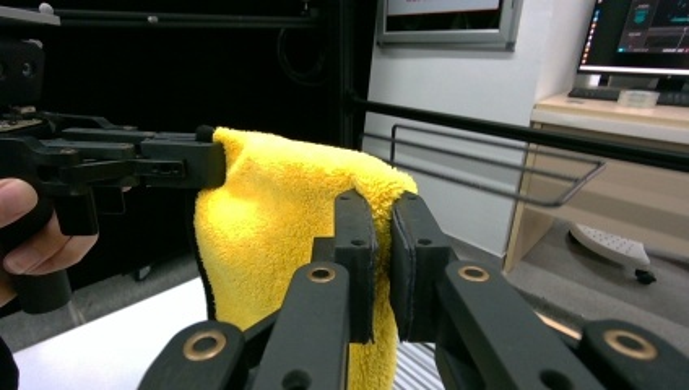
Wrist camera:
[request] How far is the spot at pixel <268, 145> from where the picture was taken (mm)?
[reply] Approximately 170 millimetres.
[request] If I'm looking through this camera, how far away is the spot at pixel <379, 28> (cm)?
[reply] Approximately 160.0 centimetres.
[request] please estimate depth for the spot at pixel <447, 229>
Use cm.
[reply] Approximately 170.1 centimetres.
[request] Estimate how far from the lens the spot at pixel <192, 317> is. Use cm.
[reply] Approximately 47.6 centimetres.
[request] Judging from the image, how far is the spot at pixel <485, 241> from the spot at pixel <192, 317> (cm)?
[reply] Approximately 138.5 centimetres.
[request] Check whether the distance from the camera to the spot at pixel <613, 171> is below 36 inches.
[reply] No.
